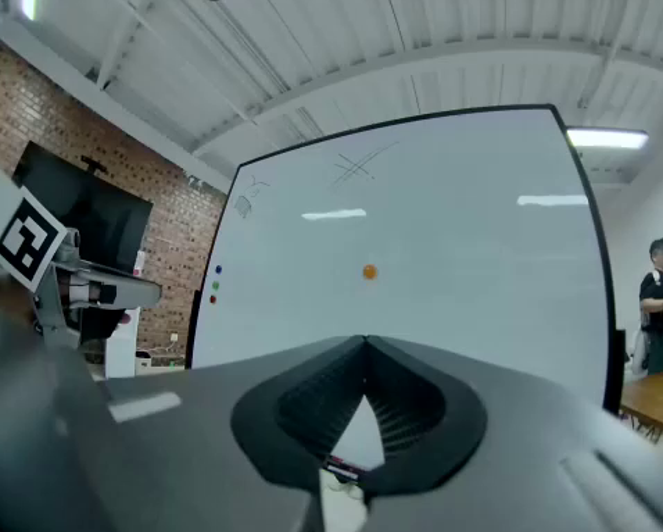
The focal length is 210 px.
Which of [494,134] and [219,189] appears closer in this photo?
[494,134]

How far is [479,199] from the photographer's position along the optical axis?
14.30 inches

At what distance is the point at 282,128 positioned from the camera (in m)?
2.428

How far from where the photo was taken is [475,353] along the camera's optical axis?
0.313m

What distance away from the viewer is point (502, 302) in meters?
0.305

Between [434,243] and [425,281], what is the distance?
0.268 feet

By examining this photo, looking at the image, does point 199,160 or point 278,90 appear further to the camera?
point 199,160

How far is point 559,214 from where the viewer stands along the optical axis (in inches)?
10.39

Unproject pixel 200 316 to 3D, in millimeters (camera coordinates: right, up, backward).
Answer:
(-483, -194, -739)

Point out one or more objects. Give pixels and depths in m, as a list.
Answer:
- orange magnet (369, 274): 0.455 m

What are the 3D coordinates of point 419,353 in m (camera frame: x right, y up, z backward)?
(0.036, -0.039, -0.084)

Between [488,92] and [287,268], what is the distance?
8.549 feet

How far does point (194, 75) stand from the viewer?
1.655 m

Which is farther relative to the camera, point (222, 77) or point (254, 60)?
point (222, 77)

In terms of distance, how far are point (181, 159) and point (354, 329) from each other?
386.3 cm

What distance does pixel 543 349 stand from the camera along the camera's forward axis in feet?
0.819

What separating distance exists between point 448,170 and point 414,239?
0.650 ft

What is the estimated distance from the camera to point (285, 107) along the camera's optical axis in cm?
191.5
